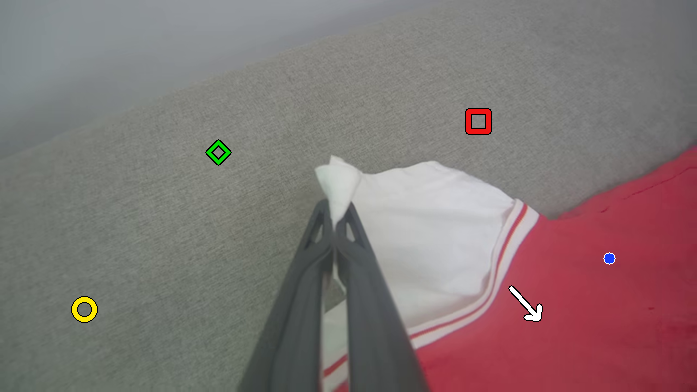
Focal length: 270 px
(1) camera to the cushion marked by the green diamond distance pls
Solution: 7.5 in
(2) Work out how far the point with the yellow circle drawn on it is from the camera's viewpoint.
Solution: 5.8 in
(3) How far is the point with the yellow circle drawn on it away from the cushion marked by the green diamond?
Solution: 4.8 in
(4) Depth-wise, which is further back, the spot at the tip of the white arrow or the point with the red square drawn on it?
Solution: the point with the red square drawn on it
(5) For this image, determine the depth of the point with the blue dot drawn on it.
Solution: 7.1 in
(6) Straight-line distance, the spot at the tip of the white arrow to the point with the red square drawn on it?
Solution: 5.8 in
